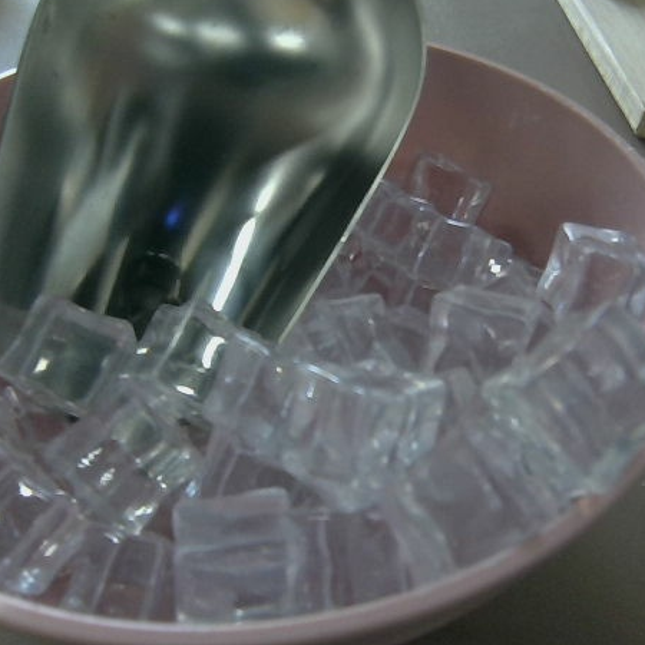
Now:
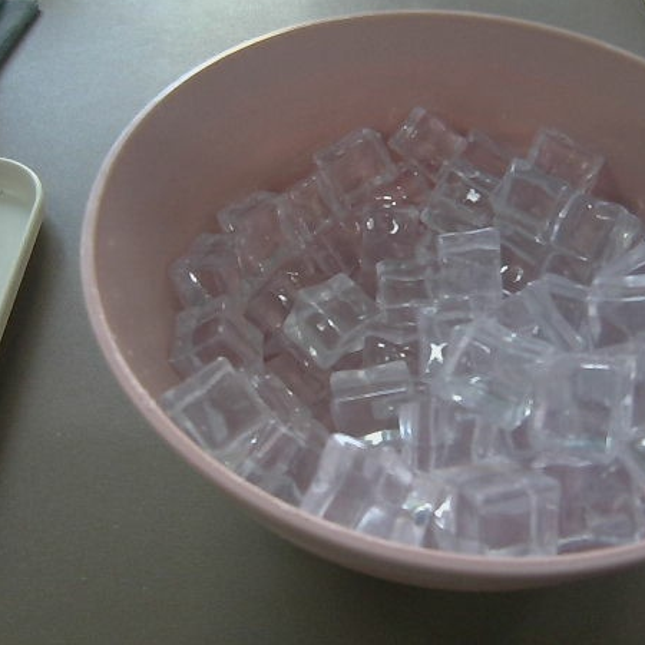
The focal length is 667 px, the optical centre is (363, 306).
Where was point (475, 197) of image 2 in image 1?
moved
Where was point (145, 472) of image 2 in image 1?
out of view
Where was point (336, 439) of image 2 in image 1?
moved
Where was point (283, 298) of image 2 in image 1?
moved
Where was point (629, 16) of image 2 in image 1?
[564, 59]
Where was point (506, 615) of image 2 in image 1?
out of view
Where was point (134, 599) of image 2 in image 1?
out of view
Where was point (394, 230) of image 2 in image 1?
moved
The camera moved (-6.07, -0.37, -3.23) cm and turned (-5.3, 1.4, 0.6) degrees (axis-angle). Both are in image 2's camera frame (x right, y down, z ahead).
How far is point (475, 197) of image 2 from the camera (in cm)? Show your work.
Match in image 1: it moved, so can't triangulate
Estimated depth ≈ 24.2 cm
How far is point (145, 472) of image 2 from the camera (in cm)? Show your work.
Match in image 1: out of view, so can't triangulate
Estimated depth ≈ 23.2 cm
